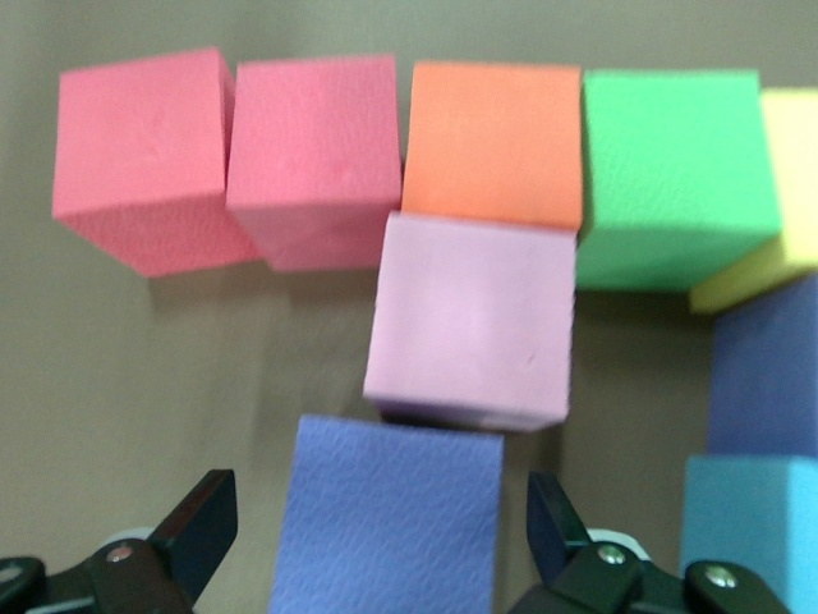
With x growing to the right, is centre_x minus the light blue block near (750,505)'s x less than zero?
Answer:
yes
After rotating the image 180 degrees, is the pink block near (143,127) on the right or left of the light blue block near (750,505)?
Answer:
right
